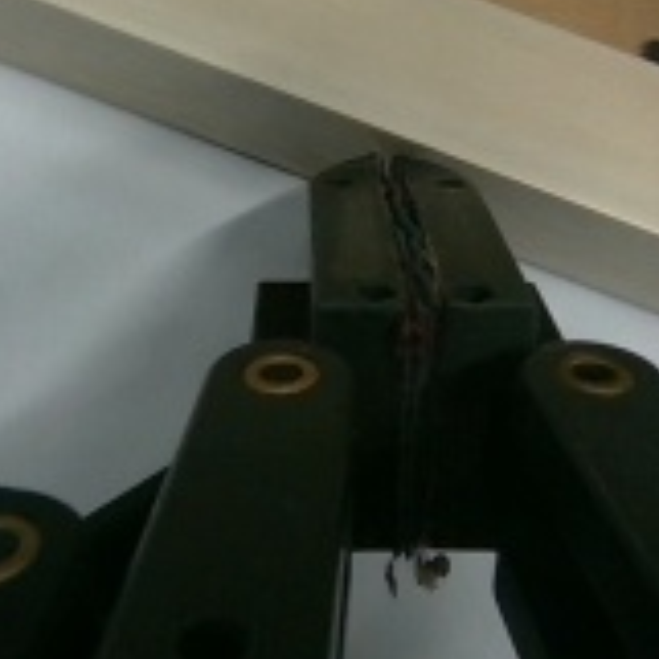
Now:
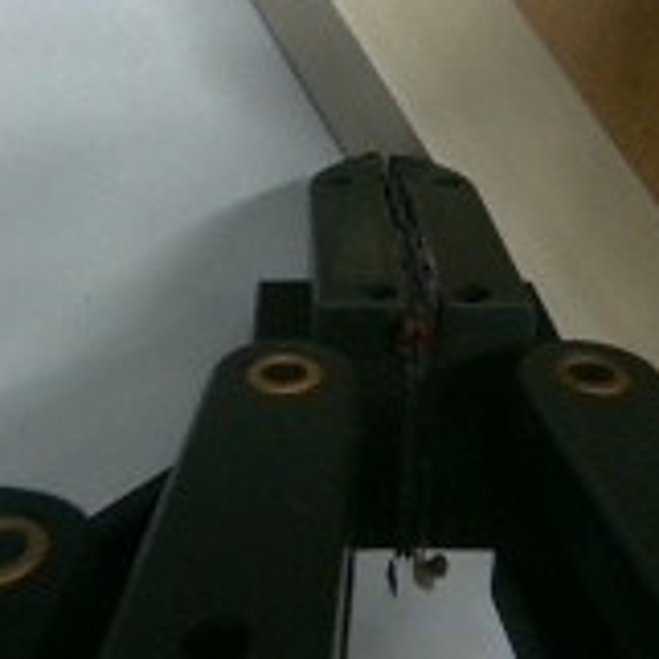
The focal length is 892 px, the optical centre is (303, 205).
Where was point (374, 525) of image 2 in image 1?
on the gripper
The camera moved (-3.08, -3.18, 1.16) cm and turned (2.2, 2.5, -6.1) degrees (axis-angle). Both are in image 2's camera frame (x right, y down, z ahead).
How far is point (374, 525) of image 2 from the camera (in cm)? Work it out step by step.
Same point in image 1: it moves with the camera, so can't triangulate
Estimated depth: about 8.0 cm
